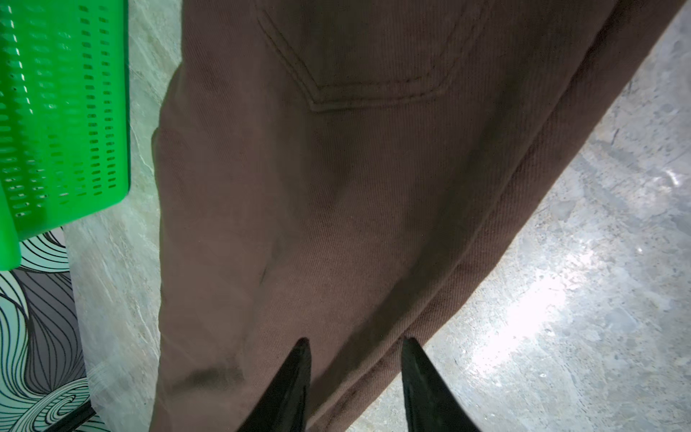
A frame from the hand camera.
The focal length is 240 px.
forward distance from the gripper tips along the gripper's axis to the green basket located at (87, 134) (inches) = 6.1
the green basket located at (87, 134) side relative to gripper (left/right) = left
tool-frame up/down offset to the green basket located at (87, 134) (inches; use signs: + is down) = -2.0
